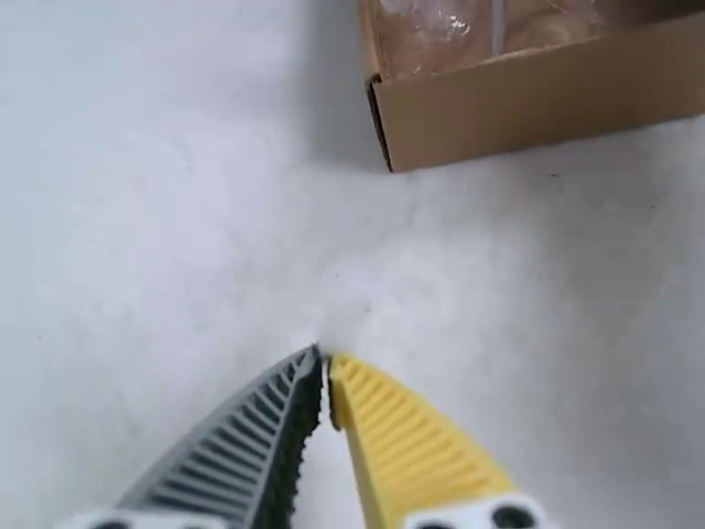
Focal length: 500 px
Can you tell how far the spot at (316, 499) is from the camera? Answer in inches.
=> 6.9
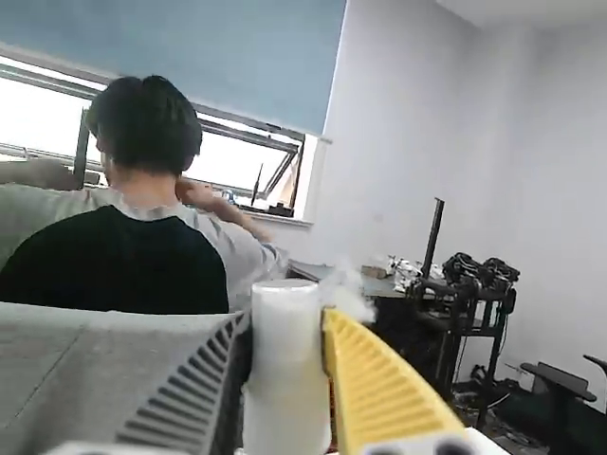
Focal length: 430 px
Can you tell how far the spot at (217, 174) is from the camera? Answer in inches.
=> 97.2
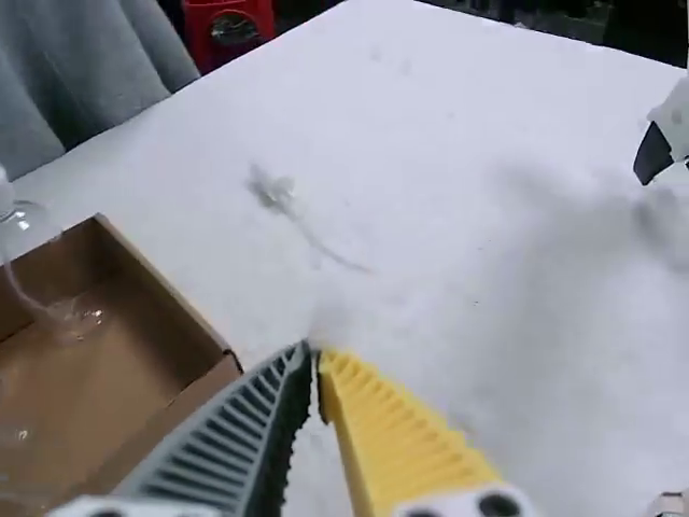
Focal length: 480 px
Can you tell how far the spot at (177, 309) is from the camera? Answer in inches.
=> 11.6
